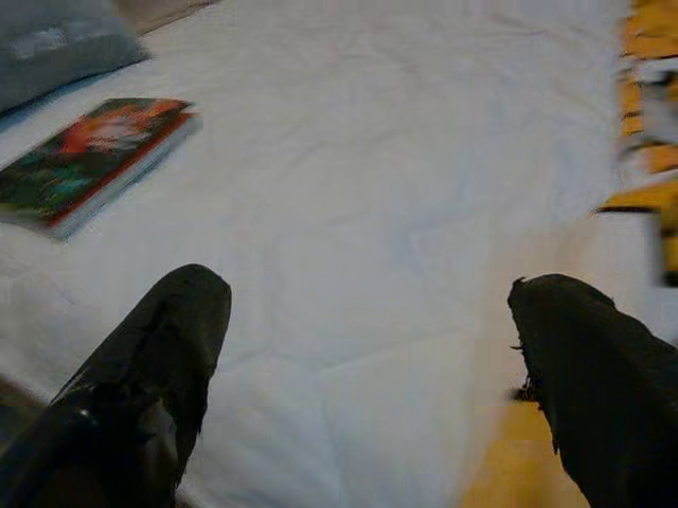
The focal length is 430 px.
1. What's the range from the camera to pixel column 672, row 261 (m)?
Approx. 0.207m
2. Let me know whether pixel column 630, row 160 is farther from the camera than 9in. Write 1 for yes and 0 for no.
1
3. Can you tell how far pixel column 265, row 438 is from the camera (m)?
Approx. 0.258m
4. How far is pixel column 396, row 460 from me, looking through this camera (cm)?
Approx. 22.9cm
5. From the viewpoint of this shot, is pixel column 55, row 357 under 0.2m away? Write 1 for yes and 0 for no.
0
